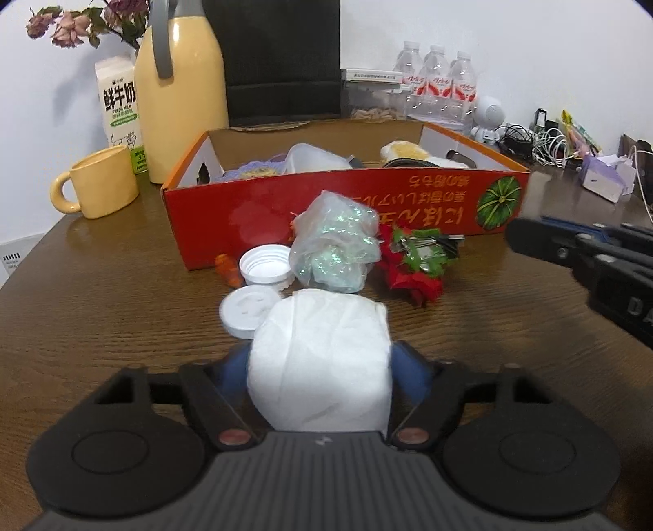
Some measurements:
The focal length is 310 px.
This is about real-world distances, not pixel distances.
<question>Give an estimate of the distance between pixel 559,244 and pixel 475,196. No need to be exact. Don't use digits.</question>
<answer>One hundred thirty-two millimetres</answer>
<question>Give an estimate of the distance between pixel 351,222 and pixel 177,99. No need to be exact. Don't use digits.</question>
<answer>Three hundred twenty-five millimetres</answer>
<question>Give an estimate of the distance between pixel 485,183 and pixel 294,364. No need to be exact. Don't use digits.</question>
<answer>Two hundred twenty-one millimetres</answer>
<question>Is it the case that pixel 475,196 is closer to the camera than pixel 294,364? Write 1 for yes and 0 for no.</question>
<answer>0</answer>
